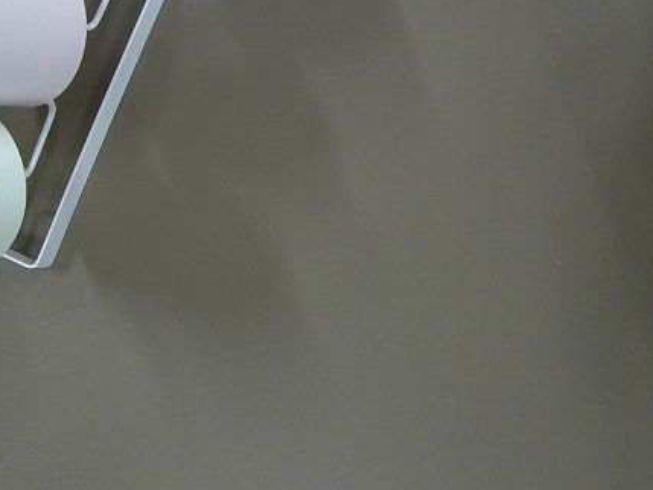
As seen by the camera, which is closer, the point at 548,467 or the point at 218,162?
the point at 548,467

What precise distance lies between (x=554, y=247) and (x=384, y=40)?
136mm

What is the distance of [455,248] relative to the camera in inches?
13.90

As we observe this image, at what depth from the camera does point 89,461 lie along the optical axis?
391 millimetres

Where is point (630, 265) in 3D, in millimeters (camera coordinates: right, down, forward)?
(147, 10, 337)

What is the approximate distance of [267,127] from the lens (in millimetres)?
372

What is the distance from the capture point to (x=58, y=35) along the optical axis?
0.284 m

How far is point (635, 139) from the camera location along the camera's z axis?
0.336 m

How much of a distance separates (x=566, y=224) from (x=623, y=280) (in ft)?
0.124

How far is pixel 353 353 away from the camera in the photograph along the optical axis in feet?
1.191

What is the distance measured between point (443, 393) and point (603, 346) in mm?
81

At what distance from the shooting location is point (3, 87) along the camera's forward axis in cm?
28.0

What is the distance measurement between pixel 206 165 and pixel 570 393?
218mm

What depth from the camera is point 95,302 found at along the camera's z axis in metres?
0.390

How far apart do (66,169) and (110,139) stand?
0.029 m

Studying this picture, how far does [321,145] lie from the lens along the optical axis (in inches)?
14.41

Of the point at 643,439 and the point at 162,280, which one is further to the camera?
the point at 162,280

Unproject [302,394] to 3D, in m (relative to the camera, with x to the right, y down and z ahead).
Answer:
(-0.012, 0.077, 0.368)

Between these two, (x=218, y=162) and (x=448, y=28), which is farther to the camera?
(x=218, y=162)

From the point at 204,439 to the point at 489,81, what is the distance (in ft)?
0.774

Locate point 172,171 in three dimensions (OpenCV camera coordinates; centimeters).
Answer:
(-8.2, -4.0, 38.2)
